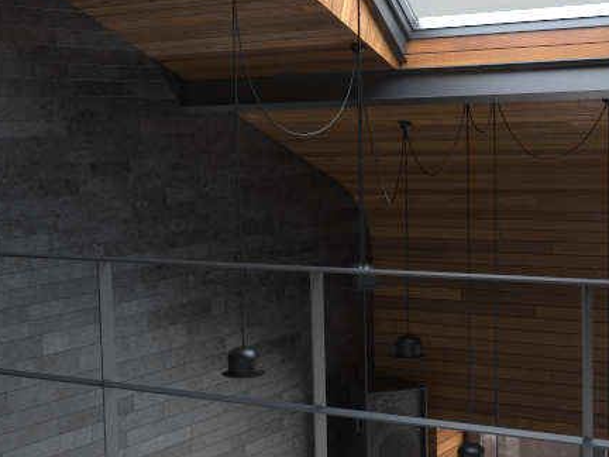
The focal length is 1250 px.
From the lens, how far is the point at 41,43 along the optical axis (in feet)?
20.6

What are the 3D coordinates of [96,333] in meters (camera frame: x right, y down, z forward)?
(-1.12, 0.57, 6.69)

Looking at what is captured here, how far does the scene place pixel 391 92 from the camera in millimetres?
6610

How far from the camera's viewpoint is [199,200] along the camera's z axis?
7445 mm

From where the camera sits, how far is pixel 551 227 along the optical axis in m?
8.45

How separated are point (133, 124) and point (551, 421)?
12.1 feet

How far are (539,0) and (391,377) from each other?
360cm

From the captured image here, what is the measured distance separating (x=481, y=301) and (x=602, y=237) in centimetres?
100

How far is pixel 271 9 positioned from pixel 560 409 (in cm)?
390

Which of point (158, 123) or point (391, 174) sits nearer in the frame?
point (158, 123)

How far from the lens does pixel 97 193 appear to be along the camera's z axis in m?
6.68

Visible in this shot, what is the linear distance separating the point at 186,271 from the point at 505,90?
2220 mm

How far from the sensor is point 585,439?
370cm

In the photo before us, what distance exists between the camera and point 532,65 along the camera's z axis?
6220 mm

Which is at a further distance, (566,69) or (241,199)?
(241,199)

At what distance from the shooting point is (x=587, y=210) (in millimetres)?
8202

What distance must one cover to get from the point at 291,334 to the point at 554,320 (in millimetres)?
1806

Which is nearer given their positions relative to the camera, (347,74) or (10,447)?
(10,447)

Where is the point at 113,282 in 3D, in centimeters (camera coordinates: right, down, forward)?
(-104, 30, 680)

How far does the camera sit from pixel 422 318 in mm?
9101

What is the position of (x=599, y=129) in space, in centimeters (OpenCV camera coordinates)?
(162, -54, 693)

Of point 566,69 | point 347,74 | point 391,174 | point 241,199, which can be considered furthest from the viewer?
point 391,174

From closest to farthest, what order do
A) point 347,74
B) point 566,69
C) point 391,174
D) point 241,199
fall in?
point 566,69 → point 347,74 → point 241,199 → point 391,174
